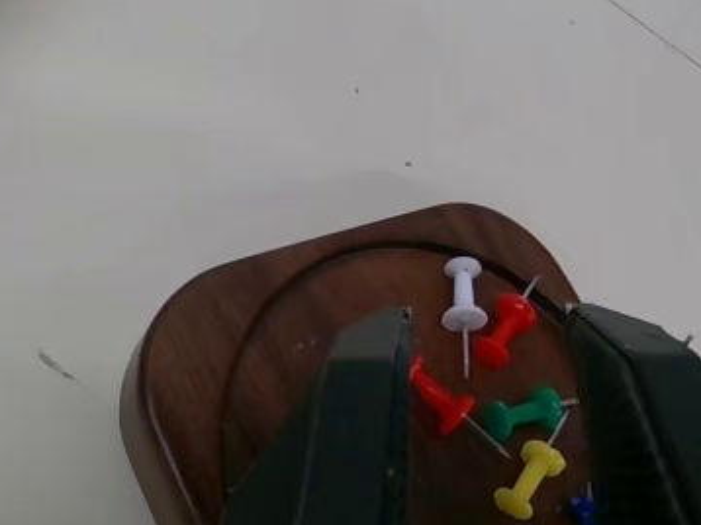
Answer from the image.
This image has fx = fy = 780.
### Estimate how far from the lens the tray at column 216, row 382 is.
117 mm

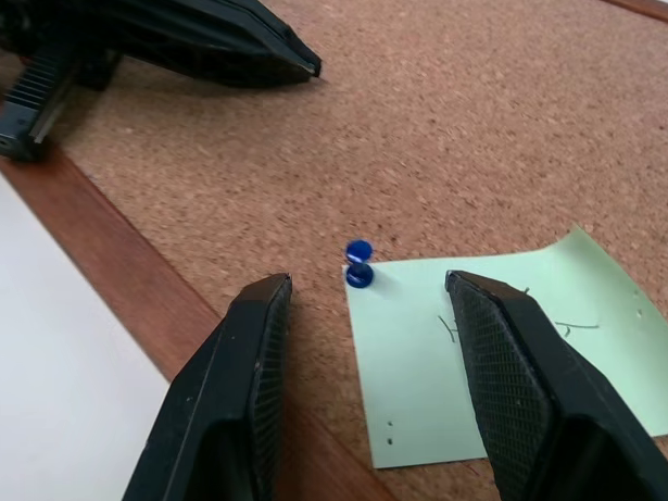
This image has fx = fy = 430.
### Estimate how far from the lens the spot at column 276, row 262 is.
115 mm

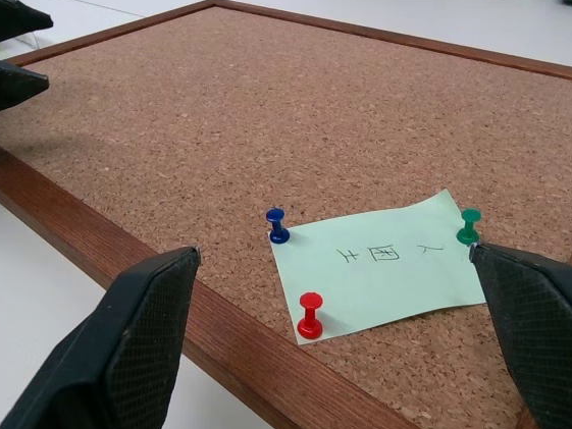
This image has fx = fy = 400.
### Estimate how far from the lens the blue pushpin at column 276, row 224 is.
146 mm

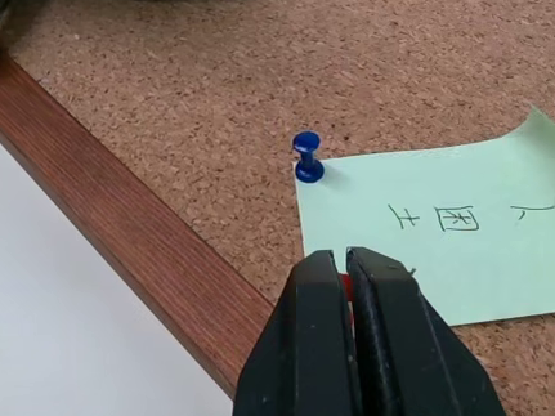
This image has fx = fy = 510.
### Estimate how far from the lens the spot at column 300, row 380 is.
62 mm

